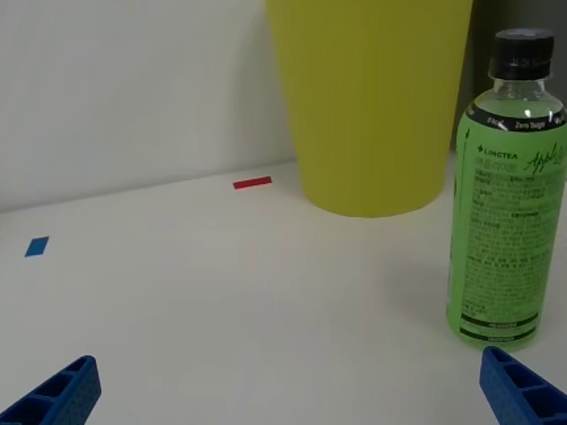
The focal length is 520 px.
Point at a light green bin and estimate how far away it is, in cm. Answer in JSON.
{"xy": [374, 79], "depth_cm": 44.2}
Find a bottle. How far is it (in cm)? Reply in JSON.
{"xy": [508, 205], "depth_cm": 29.4}
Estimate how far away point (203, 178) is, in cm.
64.9
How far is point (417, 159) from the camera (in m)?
0.497
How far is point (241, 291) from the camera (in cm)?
44.3
